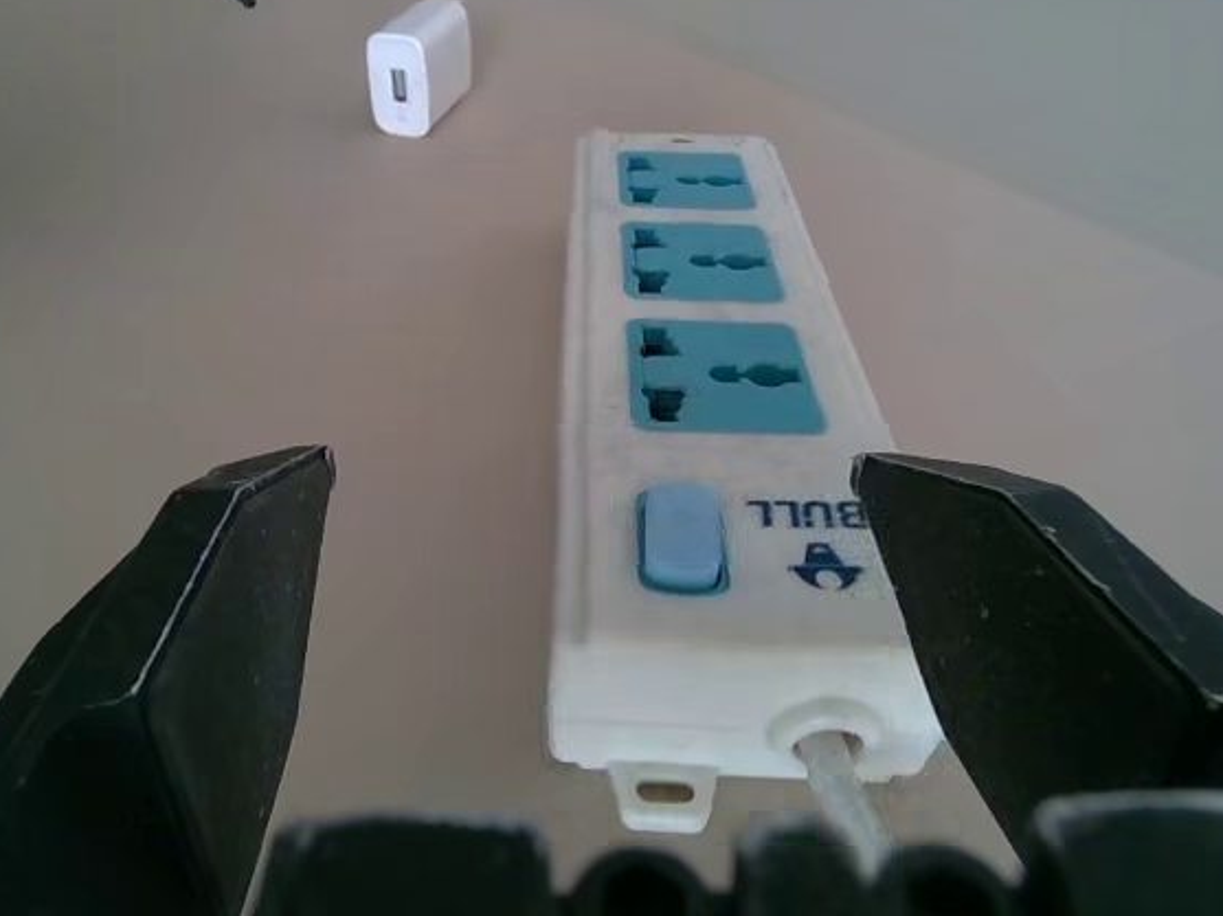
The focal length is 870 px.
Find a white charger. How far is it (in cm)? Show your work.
Position in the image: (420, 71)
Endpoints: (419, 1), (419, 137)
Size in the image = 137 - 1 = 136 px
True size ≈ 5.7 cm
Depth = focal length · true size / size in the image = 870 · 5.7 / 136 = 36.5 cm
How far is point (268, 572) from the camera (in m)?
0.079
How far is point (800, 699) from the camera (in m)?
0.119
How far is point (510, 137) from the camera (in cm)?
35.8
